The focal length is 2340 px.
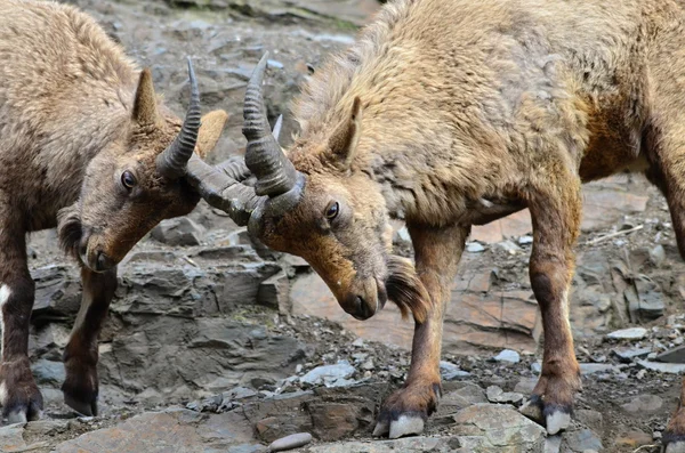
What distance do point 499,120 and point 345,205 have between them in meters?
1.58

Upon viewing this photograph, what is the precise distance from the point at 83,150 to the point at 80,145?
0.04 m

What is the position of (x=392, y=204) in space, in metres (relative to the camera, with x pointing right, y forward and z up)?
(0.31, 14.37, 0.13)

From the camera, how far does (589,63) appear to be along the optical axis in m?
15.2

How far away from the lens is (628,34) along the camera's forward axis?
605 inches

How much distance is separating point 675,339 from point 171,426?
584 cm

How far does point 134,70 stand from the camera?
710 inches

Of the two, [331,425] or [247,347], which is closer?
[331,425]

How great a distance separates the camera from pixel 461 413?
534 inches

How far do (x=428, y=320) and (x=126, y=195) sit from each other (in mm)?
2296

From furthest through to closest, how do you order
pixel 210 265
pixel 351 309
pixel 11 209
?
pixel 210 265
pixel 11 209
pixel 351 309

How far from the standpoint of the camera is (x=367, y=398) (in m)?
14.5

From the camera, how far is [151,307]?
1875 centimetres

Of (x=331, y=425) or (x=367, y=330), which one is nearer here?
(x=331, y=425)

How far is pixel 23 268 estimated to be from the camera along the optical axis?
1645cm

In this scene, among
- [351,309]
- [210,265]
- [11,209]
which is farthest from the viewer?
[210,265]

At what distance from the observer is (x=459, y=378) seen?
16.7 metres

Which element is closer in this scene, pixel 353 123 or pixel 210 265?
pixel 353 123

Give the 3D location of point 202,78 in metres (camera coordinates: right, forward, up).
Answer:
(-1.37, 22.98, 1.46)

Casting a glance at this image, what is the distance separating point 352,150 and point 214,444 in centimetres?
190

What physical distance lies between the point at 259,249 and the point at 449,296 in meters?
5.66

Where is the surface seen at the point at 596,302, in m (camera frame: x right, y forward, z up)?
(2.14, 19.70, -0.64)

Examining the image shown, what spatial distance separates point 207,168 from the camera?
14.9 metres
